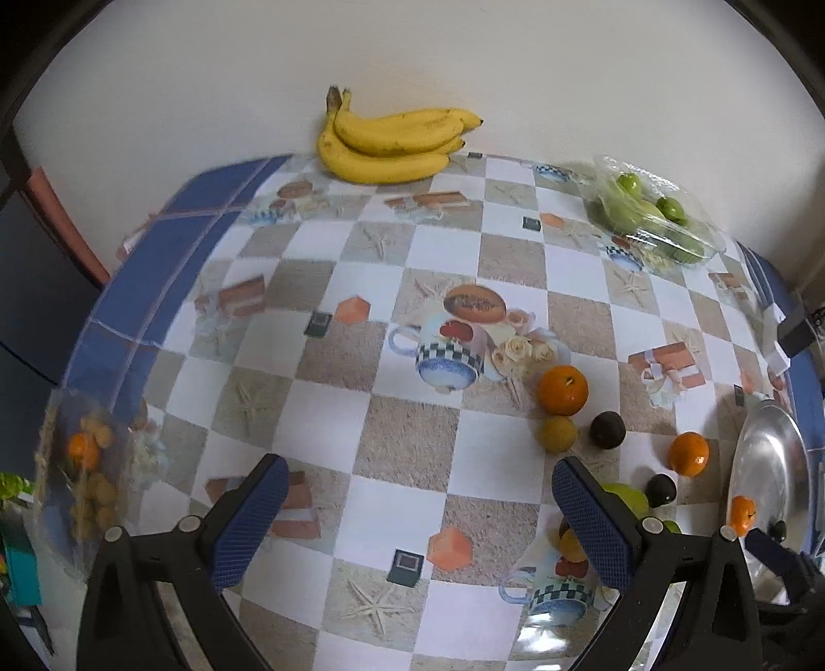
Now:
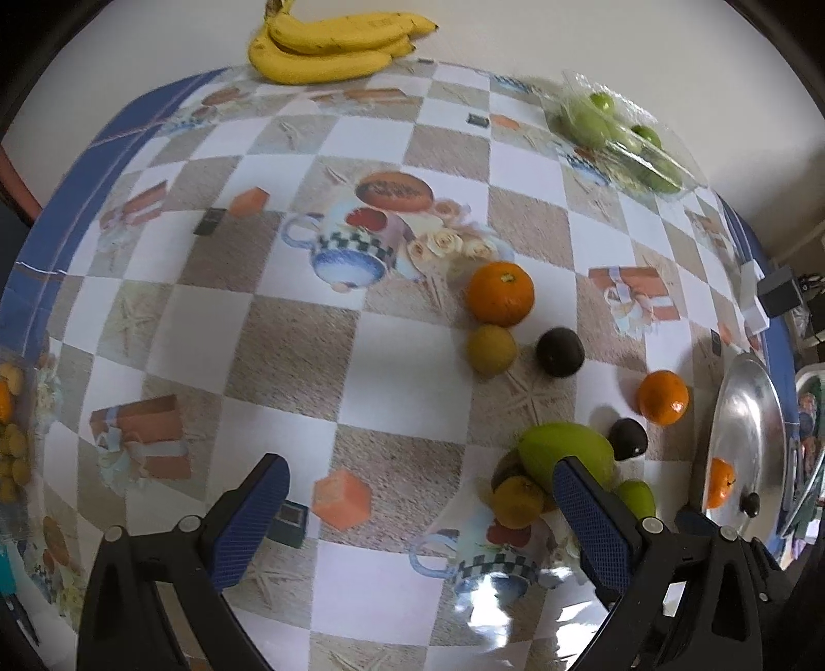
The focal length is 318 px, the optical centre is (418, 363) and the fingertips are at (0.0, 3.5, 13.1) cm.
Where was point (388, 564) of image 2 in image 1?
[482, 596]
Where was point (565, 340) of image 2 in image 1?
[611, 419]
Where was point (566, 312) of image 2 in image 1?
[611, 398]
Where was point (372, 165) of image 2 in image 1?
[453, 279]
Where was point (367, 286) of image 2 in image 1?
[463, 388]
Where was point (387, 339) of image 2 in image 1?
[481, 429]
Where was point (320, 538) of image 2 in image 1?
[432, 579]
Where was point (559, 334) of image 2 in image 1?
[606, 416]
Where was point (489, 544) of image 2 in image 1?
[557, 577]
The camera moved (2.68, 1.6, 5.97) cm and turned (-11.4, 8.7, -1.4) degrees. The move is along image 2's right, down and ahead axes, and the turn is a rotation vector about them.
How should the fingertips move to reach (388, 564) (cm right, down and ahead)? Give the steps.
In image 1: (482, 596)
Lens distortion: too large to triangulate
Depth by eye ~ 13.8 cm
Right of the camera ~ -1.5 cm
Down from the camera ~ 10.3 cm
From the fingertips = (right, down, depth) - fingertips = (-1.5, 10.3, 13.8) - (0.0, 3.5, 13.1) = (-1.5, 6.8, 0.7) cm
Between the fingers? no
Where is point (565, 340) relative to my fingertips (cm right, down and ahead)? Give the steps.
In image 1: (611, 419)
Lens distortion: too large to triangulate
Depth by eye ~ 15.8 cm
Right of the camera ~ 7.9 cm
Down from the camera ~ -1.2 cm
From the fingertips = (right, down, depth) - fingertips = (7.9, -1.2, 15.8) - (0.0, 3.5, 13.1) = (7.9, -4.7, 2.7) cm
Between the fingers? no
